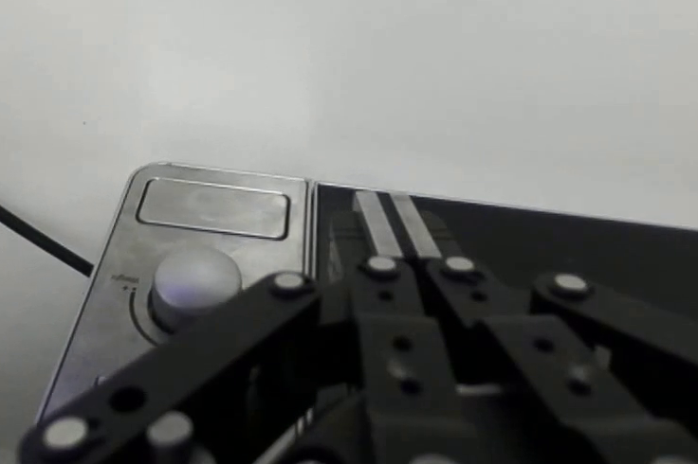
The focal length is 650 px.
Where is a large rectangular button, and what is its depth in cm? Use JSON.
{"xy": [182, 204], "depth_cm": 26.5}
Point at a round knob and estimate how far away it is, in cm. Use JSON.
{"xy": [194, 284], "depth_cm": 21.8}
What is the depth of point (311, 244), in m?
0.254
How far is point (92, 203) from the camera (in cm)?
32.5
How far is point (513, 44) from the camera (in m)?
0.253
